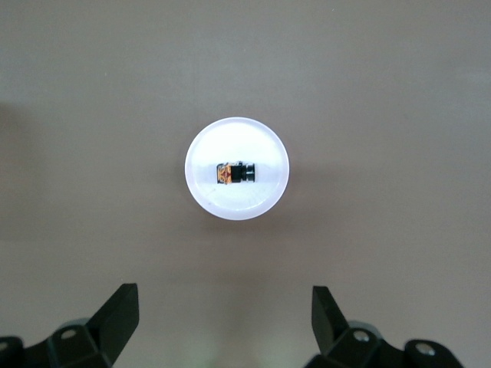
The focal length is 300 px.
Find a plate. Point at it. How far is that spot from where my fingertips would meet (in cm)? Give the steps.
Where the fingertips would meet: pixel (227, 293), depth ≈ 16.4 cm
Plate: pixel (238, 205), depth ≈ 55.9 cm
Ahead = object depth - fingertip depth = 55.9 - 16.4 = 39.5 cm
Right of the fingertips ≈ -0.5 cm
Down from the fingertips ≈ -2.1 cm
Total distance = sqrt(ahead^2 + right^2 + down^2) = sqrt(39.5^2 + (-0.5)^2 + (-2.1)^2) = 39.6 cm
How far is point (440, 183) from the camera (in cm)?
56.1
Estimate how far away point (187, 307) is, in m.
0.611
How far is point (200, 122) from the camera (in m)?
0.530
